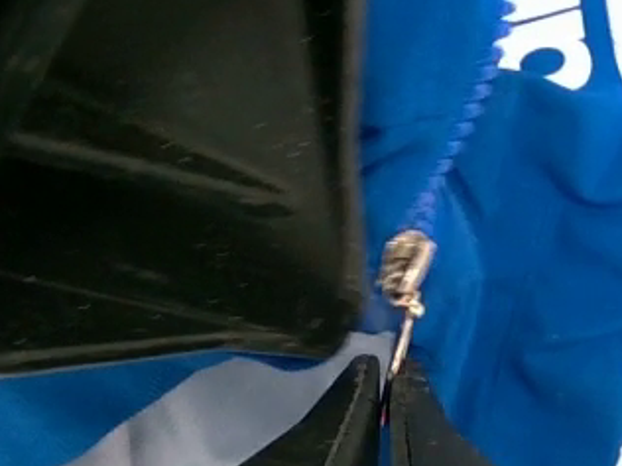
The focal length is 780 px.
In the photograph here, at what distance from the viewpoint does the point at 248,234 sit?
108 millimetres

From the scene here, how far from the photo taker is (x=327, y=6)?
92mm

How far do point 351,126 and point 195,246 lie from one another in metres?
0.026

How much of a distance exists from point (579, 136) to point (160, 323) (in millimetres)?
216

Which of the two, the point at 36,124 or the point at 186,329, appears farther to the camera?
the point at 186,329

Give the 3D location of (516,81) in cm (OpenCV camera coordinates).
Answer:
(7.4, -5.5, 27.6)

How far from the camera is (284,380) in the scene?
26.2 cm

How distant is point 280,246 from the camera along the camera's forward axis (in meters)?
0.113

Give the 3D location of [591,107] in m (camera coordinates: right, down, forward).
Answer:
(0.104, -0.047, 0.280)

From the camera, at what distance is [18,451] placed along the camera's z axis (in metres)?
0.185

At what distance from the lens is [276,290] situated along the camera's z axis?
11.7 cm

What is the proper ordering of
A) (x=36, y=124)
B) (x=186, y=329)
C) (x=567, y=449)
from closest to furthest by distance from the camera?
(x=36, y=124)
(x=186, y=329)
(x=567, y=449)

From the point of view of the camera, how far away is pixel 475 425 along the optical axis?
27.1 cm

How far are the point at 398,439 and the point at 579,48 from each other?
0.764 feet

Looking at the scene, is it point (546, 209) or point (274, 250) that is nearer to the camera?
point (274, 250)

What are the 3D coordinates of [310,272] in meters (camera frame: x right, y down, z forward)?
(0.000, 0.006, 0.119)

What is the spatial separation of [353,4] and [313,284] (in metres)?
0.045

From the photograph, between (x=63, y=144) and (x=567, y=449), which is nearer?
(x=63, y=144)

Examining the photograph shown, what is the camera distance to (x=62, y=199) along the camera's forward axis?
0.286 feet

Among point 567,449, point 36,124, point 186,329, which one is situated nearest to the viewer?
point 36,124

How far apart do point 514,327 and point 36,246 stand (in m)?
0.220

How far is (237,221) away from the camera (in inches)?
4.14
